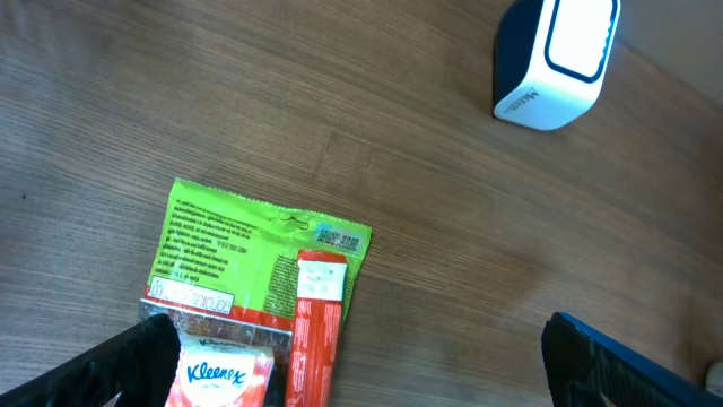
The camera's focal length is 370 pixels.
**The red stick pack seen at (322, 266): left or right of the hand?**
left

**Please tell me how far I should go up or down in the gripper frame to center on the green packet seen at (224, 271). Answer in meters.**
0.066 down

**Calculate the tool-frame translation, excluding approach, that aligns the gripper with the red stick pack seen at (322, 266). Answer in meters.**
0.026 to the left, 0.073 down

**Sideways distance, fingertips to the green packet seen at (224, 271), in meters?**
0.086 to the left

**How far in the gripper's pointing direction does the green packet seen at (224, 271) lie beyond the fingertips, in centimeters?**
11.5

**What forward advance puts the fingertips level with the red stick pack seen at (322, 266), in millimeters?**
131

